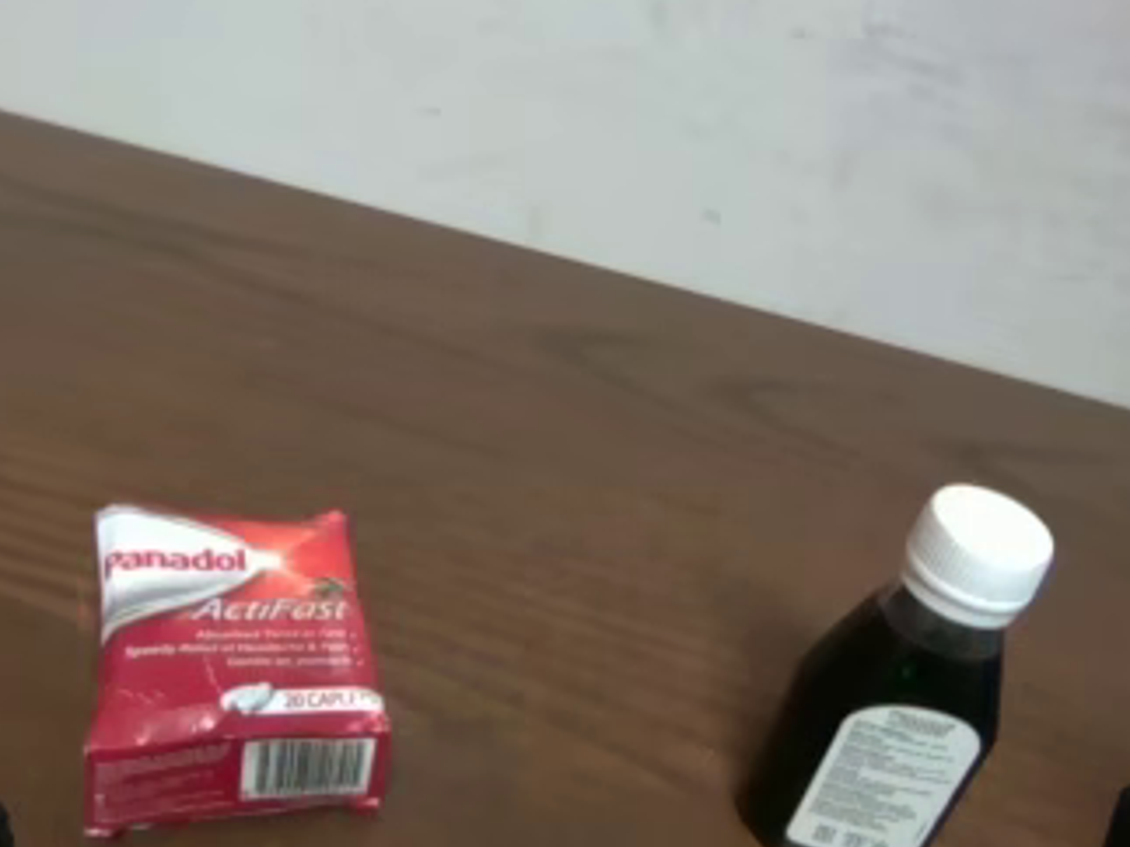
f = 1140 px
(1) Lit by the same flash from equal distance, which of the white cap near (981,547) or the red Panadol box near (239,726) would block less of the light?
Solution: the white cap
(2) If someone wrote a minus sign in front of their answer for the length of the white cap near (981,547) minus the length of the red Panadol box near (239,726), did they err?
Solution: no
